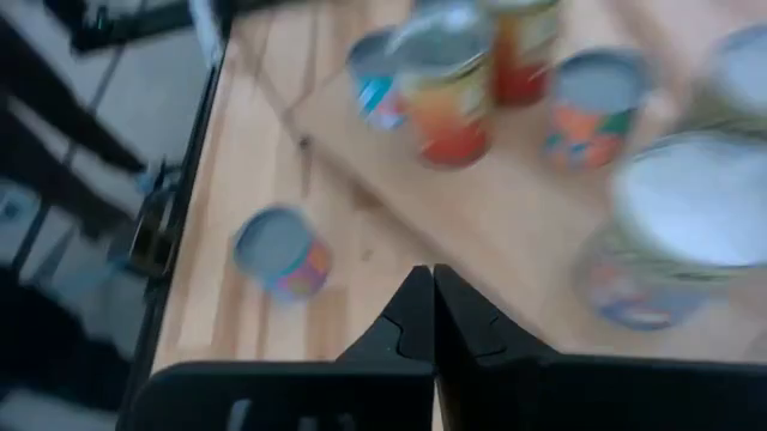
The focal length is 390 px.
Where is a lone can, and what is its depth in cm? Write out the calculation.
Pixel: (278, 249)
Endpoints: (248, 220), (318, 290)
Size in the image = sqrt((318 - 248)^2 + (290 - 220)^2) = 99 px
True size: about 8.3 cm
Distance from the camera = focal length * true size / size in the image = 390 * 8.3 / 99 = 32.7 cm
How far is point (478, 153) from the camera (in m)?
0.319
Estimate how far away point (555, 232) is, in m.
0.279
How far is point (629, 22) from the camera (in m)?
0.433
